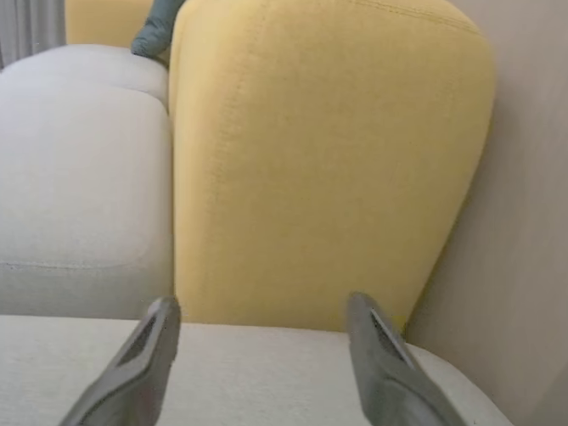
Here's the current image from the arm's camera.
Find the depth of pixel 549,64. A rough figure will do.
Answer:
About 44 centimetres.
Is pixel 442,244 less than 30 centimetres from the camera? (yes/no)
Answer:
No.
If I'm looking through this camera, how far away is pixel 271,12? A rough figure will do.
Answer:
About 39 centimetres.
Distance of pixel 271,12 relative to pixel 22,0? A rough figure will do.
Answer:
About 353 centimetres.
